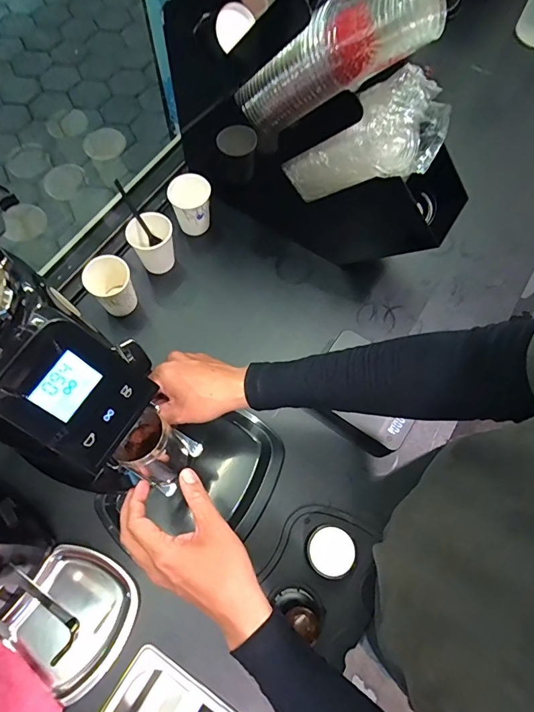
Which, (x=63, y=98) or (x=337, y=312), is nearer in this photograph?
(x=337, y=312)

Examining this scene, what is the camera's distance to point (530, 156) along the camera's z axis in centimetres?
101.2

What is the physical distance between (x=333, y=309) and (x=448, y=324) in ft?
0.639

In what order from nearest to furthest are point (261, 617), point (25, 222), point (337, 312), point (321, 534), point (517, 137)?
point (261, 617) → point (321, 534) → point (337, 312) → point (517, 137) → point (25, 222)

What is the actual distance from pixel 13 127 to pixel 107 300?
221.8 centimetres

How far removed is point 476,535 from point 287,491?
1.030 feet

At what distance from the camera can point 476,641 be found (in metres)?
0.252

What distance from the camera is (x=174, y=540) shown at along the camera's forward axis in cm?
37.1

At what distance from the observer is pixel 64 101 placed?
2.284m

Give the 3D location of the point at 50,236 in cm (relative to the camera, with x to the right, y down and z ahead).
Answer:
(-105.8, -57.9, 205.0)

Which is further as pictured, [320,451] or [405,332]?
[405,332]

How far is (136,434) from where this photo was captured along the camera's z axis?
0.426 metres

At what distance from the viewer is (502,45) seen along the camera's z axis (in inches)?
39.76

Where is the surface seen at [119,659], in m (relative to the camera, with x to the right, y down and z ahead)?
(-0.179, 0.370, 0.496)

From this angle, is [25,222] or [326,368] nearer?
[326,368]

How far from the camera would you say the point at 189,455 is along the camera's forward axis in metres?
0.468

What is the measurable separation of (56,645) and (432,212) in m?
0.778

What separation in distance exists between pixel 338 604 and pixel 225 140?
722mm

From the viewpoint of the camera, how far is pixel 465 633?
264mm

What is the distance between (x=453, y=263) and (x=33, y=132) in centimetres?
234.2

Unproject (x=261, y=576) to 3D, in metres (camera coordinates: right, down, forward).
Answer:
(-0.007, 0.288, 0.539)

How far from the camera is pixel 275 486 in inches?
22.98

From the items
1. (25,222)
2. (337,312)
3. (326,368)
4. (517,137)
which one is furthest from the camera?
(25,222)
